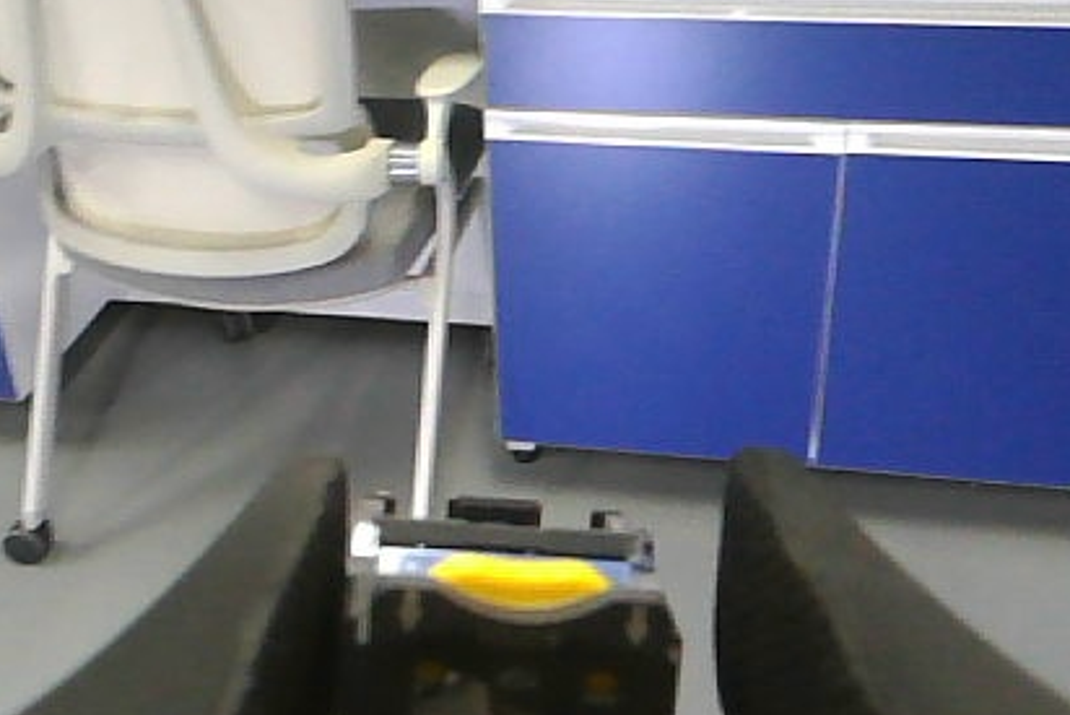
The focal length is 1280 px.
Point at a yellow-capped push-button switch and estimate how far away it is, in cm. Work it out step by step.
Pixel: (525, 583)
Edges: (431, 576), (608, 589)
Apparent size = √((608 - 431)² + (589 - 576)²) = 177 px
Physical size ≈ 1.3 cm
Depth = focal length · physical size / apparent size = 1280 · 1.3 / 177 = 9.4 cm
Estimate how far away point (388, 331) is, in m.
2.04
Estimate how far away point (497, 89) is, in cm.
140.8
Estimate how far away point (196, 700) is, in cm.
7.6
